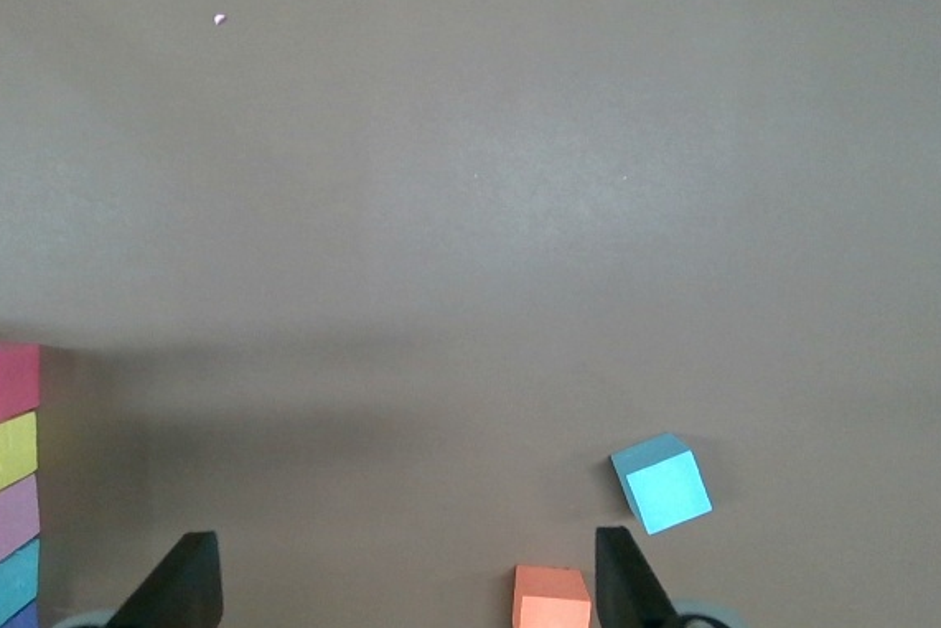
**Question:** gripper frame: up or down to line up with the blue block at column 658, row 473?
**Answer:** You'd move down.

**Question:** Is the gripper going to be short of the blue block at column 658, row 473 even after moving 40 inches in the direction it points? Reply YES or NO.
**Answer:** NO

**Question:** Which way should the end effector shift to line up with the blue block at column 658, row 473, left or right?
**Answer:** Looks like right.

